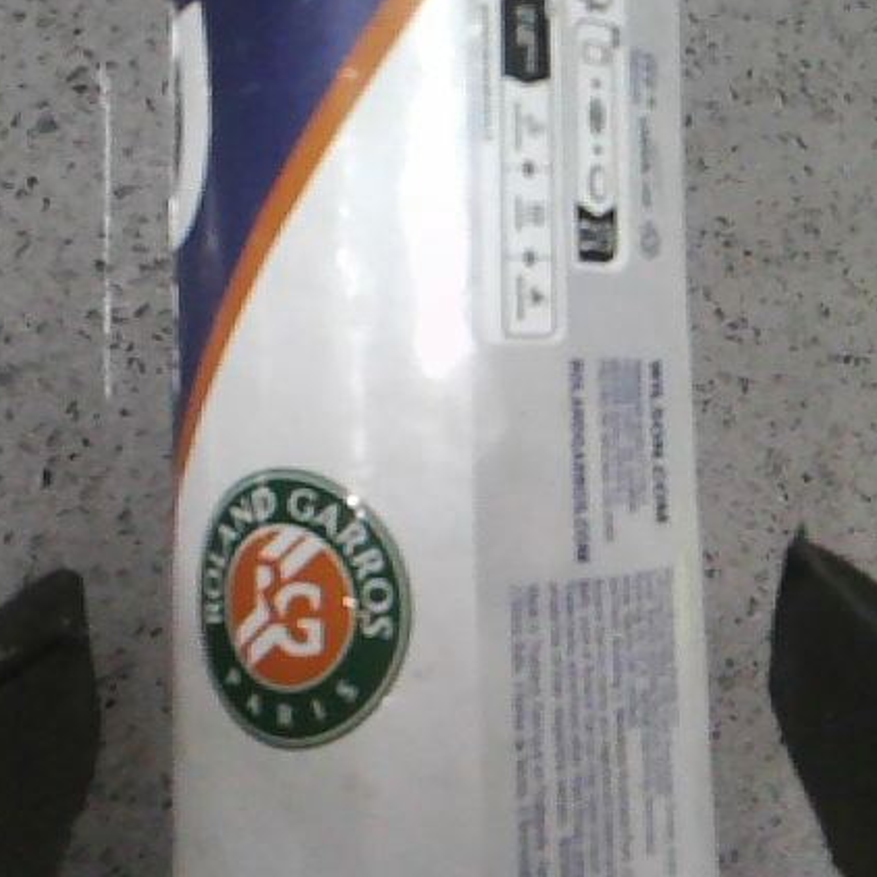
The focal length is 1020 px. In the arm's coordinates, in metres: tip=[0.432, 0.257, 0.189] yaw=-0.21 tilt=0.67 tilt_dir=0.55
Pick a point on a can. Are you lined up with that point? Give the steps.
Can: at (443, 674)
Spot straight below the gripper: (441, 635)
Error right in the image ≈ -0.007 m
Error up in the image ≈ -0.001 m
Image right, in the arm's axes = (cos(yaw), sin(yaw)) = (cos(-0.21), sin(-0.21)) = (0.978, -0.208)
Image up, in the arm's axes = (-sin(yaw), cos(yaw)) = (0.208, 0.978)
Move = error right × image right + error up × image up = -0.007 × (0.978, -0.208) + (-0.001) × (0.208, 0.978) = (-0.007, 0.000) m
Target = tip + move = (0.432, 0.257) + (-0.007, 0.000) = (0.425, 0.257) m
Distance to move = √((-0.007)² + 0.000²) = 0.007 m
Lined up (within 0.02 m)? 0.007 < 0.02, so yes
